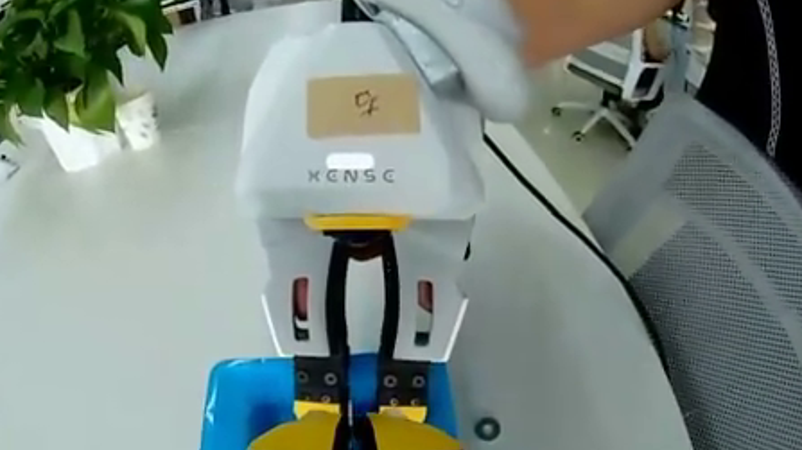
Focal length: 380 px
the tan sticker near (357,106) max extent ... 2.5 centimeters
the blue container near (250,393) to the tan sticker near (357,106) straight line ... 17.9 centimeters
